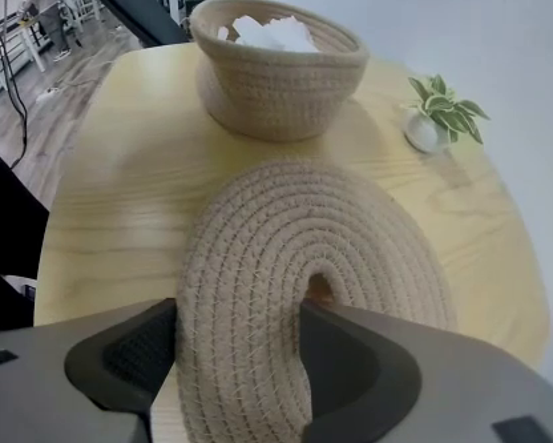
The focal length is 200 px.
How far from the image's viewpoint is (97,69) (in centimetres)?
120.8

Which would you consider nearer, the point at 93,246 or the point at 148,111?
the point at 93,246

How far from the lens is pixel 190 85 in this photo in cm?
19.9

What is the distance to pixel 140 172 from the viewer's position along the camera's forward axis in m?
0.150

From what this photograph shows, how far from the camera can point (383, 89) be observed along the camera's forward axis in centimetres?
28.0

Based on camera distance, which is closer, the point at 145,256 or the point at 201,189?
the point at 145,256

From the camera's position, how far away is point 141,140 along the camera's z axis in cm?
16.1

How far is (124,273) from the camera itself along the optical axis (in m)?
0.122

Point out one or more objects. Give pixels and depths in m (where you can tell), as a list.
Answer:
- woven lid [315, 246]
- worktop [126, 192]: 0.142 m

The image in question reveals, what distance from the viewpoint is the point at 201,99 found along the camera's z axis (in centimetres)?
19.2

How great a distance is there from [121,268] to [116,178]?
81mm

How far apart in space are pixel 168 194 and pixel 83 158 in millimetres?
110

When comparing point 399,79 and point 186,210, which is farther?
point 399,79

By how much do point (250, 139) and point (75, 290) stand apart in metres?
0.201

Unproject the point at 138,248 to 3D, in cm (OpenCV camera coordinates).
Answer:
(-10.1, 2.2, 13.0)

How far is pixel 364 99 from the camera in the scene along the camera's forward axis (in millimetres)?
254

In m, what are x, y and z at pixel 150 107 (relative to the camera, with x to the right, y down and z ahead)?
(-0.138, -0.127, 0.177)

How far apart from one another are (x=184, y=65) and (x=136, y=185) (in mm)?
197
